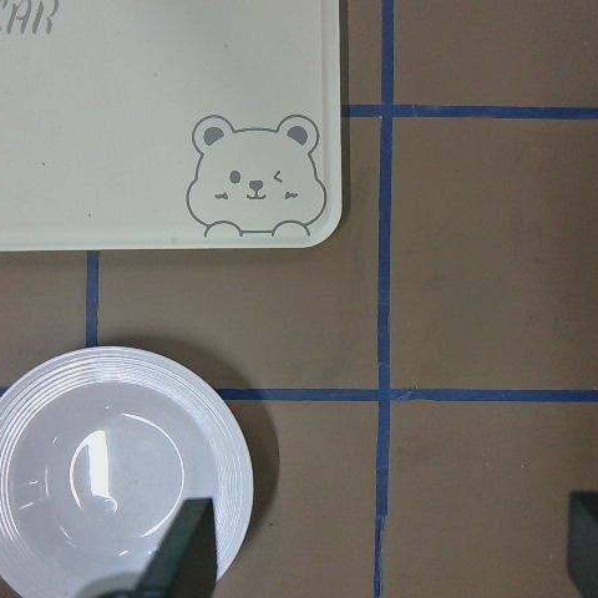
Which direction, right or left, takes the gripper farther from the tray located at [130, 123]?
Right

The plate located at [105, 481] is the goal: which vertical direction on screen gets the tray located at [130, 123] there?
Down

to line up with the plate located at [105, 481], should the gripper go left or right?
Left

